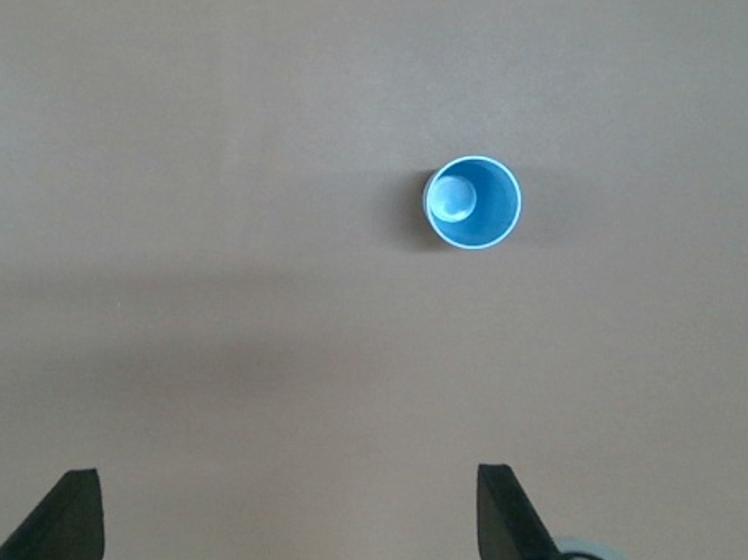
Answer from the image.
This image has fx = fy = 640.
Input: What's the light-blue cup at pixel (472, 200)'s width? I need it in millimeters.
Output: 90 millimeters
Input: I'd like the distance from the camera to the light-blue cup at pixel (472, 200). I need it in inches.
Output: 24.6 inches
